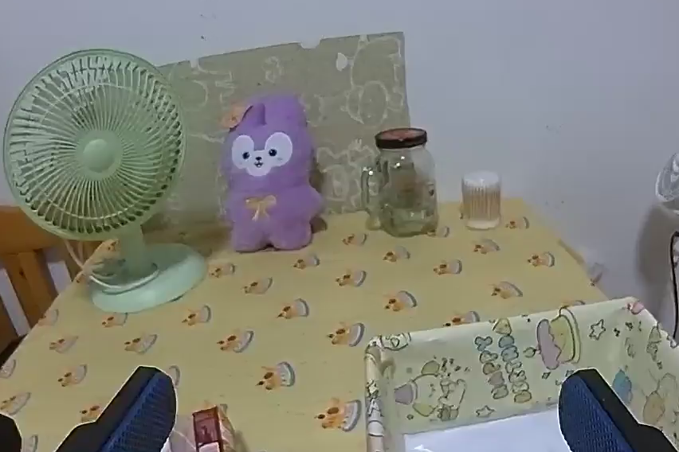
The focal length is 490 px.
Would you mind estimating how wide the purple plush toy near (x=274, y=203) is? I need it in cm. Leave out the unit.
12.1
What distance is the box near (x=465, y=379) from the camera at? I need it in cm. Leave out the unit.
31.8
The purple plush toy near (x=274, y=203): how long? I need it in cm. Leave out the unit.
22.8
